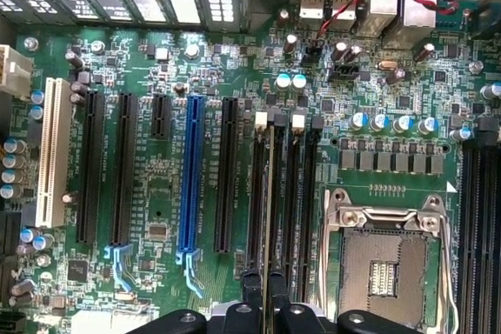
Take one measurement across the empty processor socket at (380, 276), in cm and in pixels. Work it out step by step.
Physical size ≈ 4.7 cm
Opposite edges: (344, 275), (424, 279)
Apparent size = sqrt((424 - 344)^2 + (279 - 275)^2) = 80 px
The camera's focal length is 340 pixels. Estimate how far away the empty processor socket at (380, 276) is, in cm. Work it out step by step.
Distance = focal length * physical size / apparent size = 340 * 4.7 / 80 = 20.0 cm
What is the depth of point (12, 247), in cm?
20.0
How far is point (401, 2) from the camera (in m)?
0.18
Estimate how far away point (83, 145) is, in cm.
19.9
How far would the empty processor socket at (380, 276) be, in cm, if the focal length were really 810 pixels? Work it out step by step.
Distance = focal length * physical size / apparent size = 810 * 4.7 / 80 = 47.6 cm
